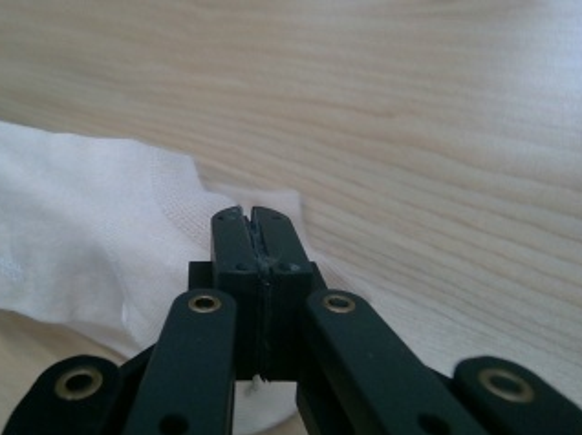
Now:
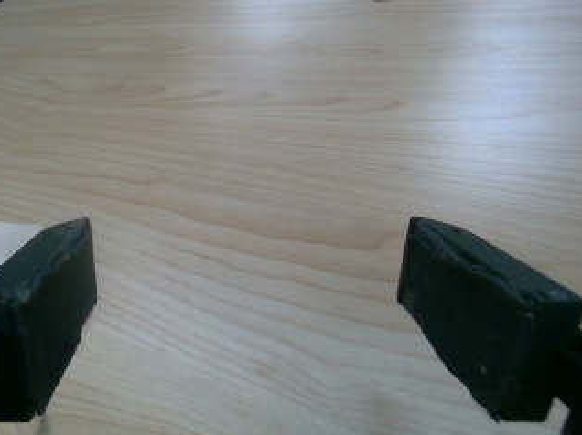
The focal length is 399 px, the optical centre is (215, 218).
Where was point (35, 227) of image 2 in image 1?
[247, 162]
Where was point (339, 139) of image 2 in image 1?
out of view
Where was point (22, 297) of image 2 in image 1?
on the gripper
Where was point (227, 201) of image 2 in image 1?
[520, 146]
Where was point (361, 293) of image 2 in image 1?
out of view
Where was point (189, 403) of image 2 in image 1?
hidden
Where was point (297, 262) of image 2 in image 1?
out of view
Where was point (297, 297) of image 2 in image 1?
out of view
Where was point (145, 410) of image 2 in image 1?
hidden
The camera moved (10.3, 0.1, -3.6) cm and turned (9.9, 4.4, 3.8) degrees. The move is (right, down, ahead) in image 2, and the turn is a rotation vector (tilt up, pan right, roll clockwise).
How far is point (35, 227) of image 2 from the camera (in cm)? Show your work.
In image 1: (247, 162)
Lens distortion: small
Corrected for the turn = (247, 162) rotated by (-9.9, -4.4, -3.8) degrees = (215, 230)
Disparity in x = 215 - 35 = 180 px
Pixels from centre = 215 - 215 = 0 px
Depth = (focal length · move right - pixels from centre · move ahead) / disparity = (399 · 10.3 - 0 · (-3.6)) / 180 = (4109.7 - 0) / 180 = 4109.7 / 180 = 22.8 cm
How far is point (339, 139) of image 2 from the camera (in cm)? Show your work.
In image 1: out of view, so can't triangulate
Depth by eye ≈ 22.0 cm
